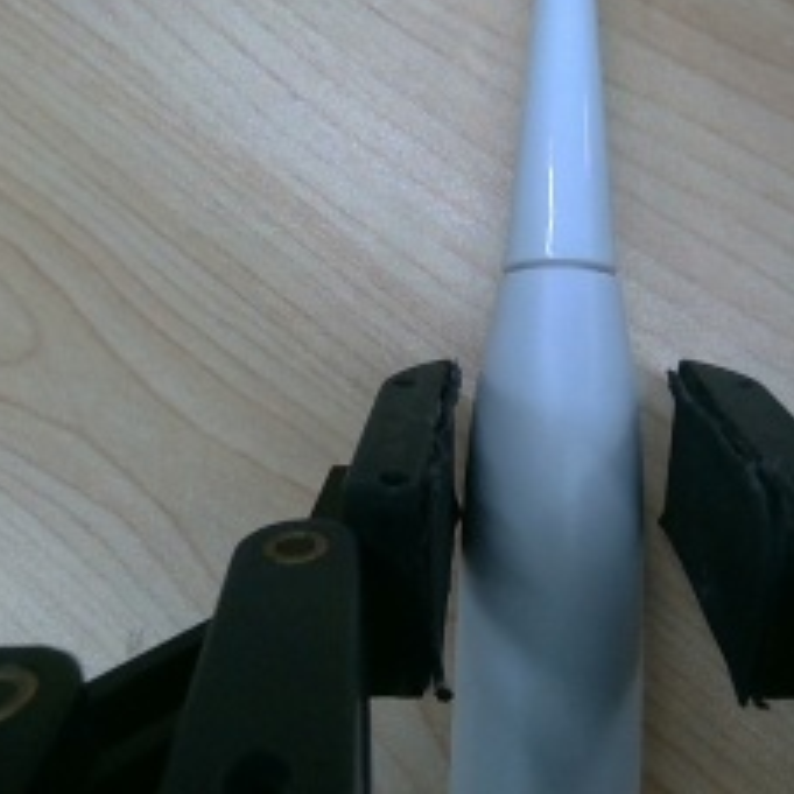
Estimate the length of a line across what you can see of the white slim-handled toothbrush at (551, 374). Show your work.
Real size: about 1.7 cm
Opposite edges: (484, 374), (631, 374)
Apparent size = 631 - 484 = 147 px
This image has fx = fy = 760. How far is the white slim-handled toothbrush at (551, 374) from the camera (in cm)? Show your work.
Distance = focal length * real size / apparent size = 760 * 1.7 / 147 = 8.8 cm
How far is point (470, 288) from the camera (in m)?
0.117
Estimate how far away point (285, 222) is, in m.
0.120
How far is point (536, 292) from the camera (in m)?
0.089
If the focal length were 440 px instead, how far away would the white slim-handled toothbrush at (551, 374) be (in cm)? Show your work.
Distance = focal length * real size / apparent size = 440 * 1.7 / 147 = 5.1 cm
